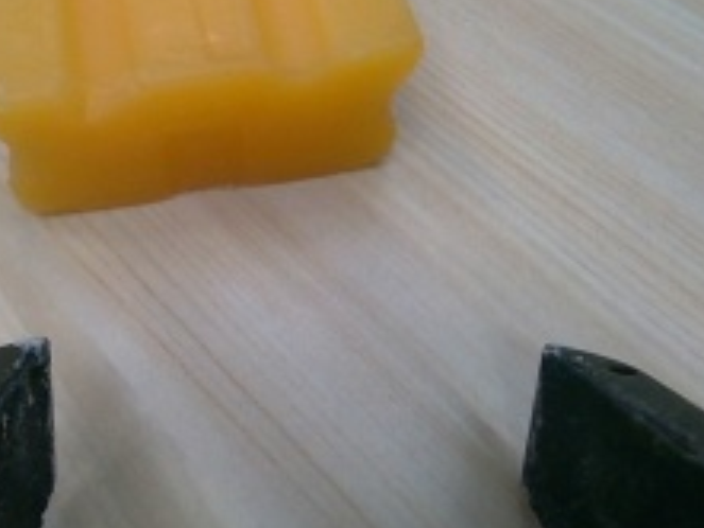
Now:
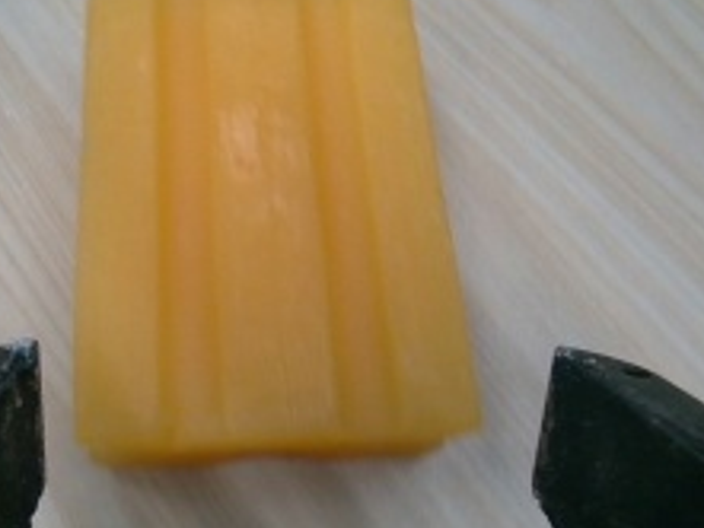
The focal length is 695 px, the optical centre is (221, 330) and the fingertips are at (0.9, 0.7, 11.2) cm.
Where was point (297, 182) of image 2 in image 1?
out of view
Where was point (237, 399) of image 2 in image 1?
[150, 55]
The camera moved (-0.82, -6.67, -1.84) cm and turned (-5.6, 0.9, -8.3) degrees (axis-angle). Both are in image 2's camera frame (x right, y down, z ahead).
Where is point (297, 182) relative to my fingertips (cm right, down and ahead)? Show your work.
In image 1: out of view, so can't triangulate
Depth by eye ≈ 13.6 cm
Right of the camera = (x - centre x) · depth / focal length = (297 - 221) · 13.6 / 695 = 1.5 cm
Down from the camera = (y - centre y) · depth / focal length = (182 - 330) · 13.6 / 695 = -2.9 cm
Offset = (right, down, depth) - fingertips = (1.5, -2.9, 13.6) - (0.9, 0.7, 11.2) = (0.6, -3.6, 2.4) cm
Is that point where the fingertips would close? no
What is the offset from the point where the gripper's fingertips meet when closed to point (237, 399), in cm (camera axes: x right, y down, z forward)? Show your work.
In image 1: (150, 55)
Lens distortion: small
Without the rotation = (150, 55) rotated by (5.6, -0.9, 8.3) degrees = (183, -36)
Shift in y = -36 - 399 = -435 px
Pixels from centre = -36 - 330 = -366 px
Depth = (focal length · move down - pixels from centre · move ahead) / shift = (695 · (-6.67) - (-366) · (-1.84)) / (-435) = (-4635.65 - 673.44) / (-435) = -5309.09 / (-435) = 12.2 cm
Right of the camera = (x - centre x) · depth / focal length = (237 - 221) · 12.2 / 695 = 0.3 cm
Down from the camera = (y - centre y) · depth / focal length = (399 - 330) · 12.2 / 695 = 1.2 cm
Offset = (right, down, depth) - fingertips = (0.3, 1.2, 12.2) - (0.9, 0.7, 11.2) = (-0.6, 0.5, 1.0) cm
Is that point where the fingertips would close? maybe
